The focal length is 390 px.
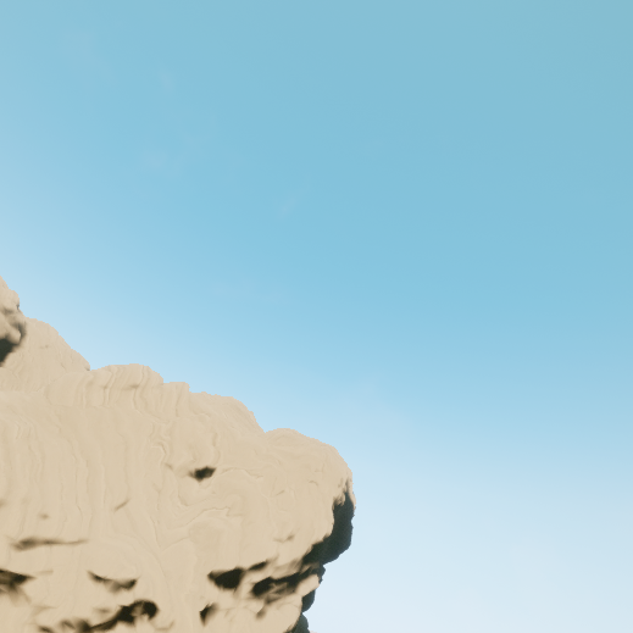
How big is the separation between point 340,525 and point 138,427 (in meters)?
24.0

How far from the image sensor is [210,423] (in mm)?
41708

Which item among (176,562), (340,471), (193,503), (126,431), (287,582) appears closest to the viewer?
(176,562)

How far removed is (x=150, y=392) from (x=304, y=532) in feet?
76.2

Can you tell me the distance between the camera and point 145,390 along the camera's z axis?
146ft

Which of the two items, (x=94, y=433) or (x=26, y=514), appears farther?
(x=94, y=433)

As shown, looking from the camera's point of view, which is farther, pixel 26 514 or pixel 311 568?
pixel 311 568

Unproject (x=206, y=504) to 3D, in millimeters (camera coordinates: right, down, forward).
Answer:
(-9753, 16432, 34231)

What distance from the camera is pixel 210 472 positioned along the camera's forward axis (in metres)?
38.9

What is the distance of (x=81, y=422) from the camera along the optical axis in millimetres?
36170

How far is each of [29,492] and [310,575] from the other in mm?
23211

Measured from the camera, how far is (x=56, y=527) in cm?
2780

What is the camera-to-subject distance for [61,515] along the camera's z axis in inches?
1118

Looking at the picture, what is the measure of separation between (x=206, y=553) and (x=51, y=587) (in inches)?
405

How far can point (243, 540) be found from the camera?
32.2 m

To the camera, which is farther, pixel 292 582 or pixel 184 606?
pixel 292 582

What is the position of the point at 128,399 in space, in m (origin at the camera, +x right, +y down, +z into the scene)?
(-21.18, 9.33, 42.99)

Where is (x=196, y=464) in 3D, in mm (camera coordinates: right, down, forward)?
(-11845, 14440, 38070)

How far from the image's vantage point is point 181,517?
34072 mm

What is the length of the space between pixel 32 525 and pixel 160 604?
34.5 feet

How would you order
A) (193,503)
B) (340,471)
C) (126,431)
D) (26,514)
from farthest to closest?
(340,471) > (126,431) > (193,503) > (26,514)

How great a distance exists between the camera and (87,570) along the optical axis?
2756cm

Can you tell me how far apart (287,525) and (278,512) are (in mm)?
1334
